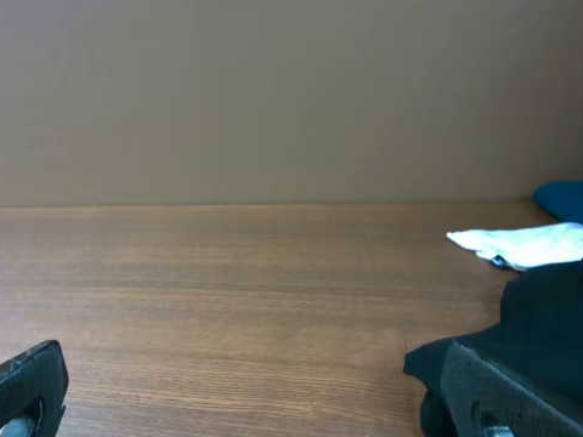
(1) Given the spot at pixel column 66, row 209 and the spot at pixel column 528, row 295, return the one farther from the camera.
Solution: The spot at pixel column 66, row 209 is the farther one.
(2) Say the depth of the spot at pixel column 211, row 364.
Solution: 33.8 cm or so.
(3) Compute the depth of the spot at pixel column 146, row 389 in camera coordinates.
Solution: The spot at pixel column 146, row 389 sits about 31.5 cm away.
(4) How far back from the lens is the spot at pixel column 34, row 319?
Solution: It's 39.4 cm away.
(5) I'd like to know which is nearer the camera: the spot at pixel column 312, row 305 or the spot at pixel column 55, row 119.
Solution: The spot at pixel column 312, row 305, by the look of it.
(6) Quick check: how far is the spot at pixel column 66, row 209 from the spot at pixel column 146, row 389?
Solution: Roughly 45.7 cm.
